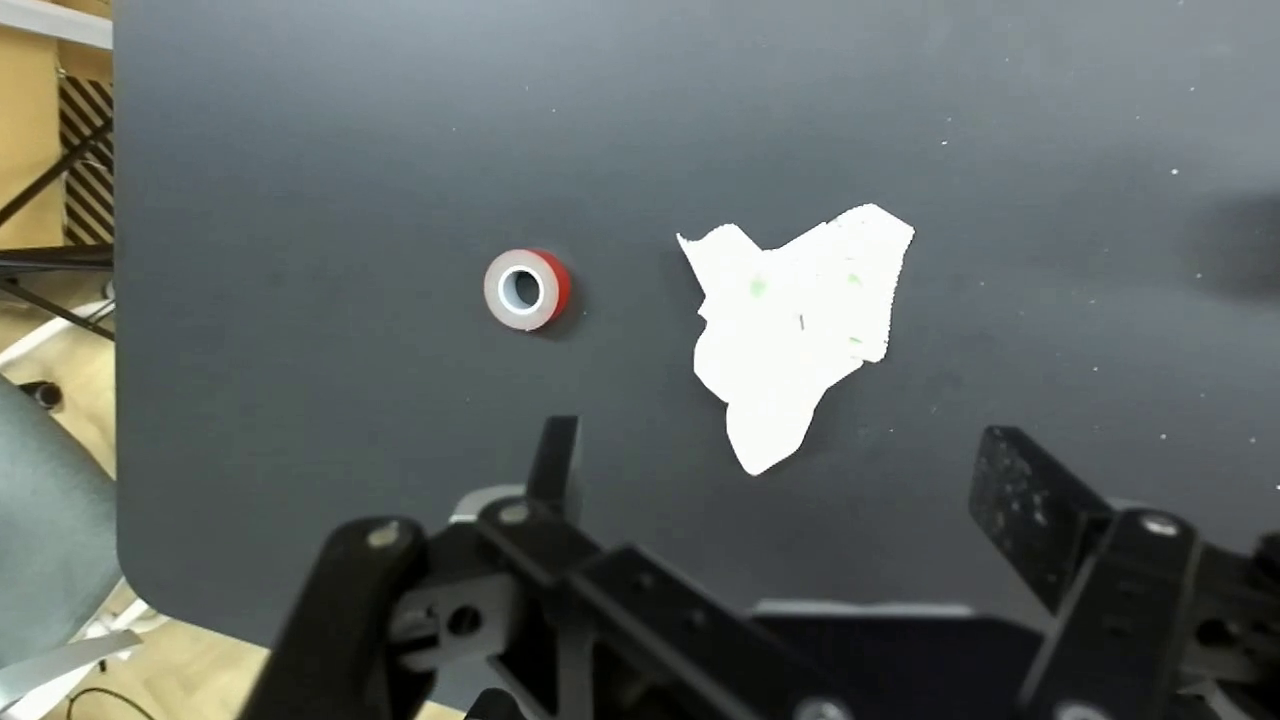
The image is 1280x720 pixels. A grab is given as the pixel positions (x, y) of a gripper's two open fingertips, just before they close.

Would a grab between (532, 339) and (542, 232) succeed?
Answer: Yes

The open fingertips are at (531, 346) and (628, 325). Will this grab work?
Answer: No

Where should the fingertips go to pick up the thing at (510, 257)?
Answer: [[517, 234], [548, 338]]

